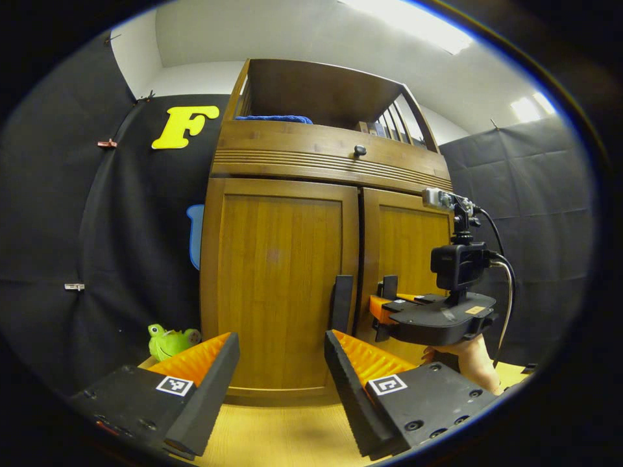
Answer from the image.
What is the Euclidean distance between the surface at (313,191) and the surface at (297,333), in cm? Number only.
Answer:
30.0
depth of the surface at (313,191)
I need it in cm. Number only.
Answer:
37.3
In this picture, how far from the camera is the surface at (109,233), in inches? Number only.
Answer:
22.9
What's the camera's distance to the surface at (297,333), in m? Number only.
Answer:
0.346
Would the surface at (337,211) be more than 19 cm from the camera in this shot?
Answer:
Yes.
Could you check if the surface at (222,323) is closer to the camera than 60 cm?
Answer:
Yes.
